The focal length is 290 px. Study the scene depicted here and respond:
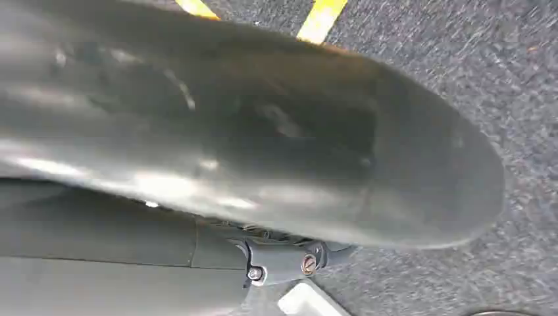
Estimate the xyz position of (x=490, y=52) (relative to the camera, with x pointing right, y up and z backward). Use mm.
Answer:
(233, 119, -312)

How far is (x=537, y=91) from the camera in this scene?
302mm

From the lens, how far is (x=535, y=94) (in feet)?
0.996

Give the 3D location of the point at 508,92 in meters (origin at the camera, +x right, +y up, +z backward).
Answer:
(0.255, 0.075, -0.314)

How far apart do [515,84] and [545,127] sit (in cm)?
5.6

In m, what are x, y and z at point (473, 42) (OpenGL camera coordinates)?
(0.217, 0.132, -0.315)

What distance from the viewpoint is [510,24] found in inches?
11.63

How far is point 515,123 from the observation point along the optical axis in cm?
31.9

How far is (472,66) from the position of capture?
323mm

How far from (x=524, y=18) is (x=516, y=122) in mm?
109

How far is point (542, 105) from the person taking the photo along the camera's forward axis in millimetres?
304

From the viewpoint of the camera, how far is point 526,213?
1.095ft

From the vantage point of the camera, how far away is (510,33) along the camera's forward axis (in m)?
0.298

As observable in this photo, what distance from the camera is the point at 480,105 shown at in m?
0.330
